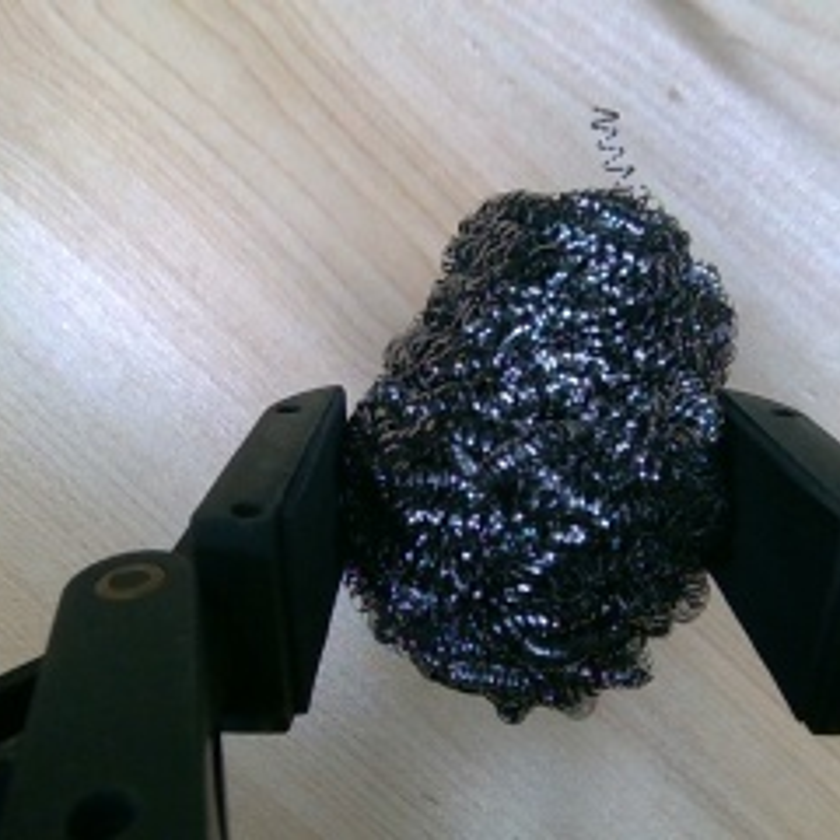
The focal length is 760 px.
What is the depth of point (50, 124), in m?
0.155
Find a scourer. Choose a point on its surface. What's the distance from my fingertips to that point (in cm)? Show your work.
Where the fingertips would meet: pixel (524, 464), depth ≈ 11.2 cm
Scourer: pixel (533, 502), depth ≈ 7.2 cm
Ahead = object depth - fingertip depth = 7.2 - 11.2 = -4.0 cm
Right of the fingertips ≈ -0.2 cm
Down from the fingertips ≈ 0.1 cm
Straight-line distance = sqrt(ahead^2 + right^2 + down^2) = sqrt((-4.0)^2 + (-0.2)^2 + 0.1^2) = 4.0 cm
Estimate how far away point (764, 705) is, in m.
0.160
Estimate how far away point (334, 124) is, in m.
0.153
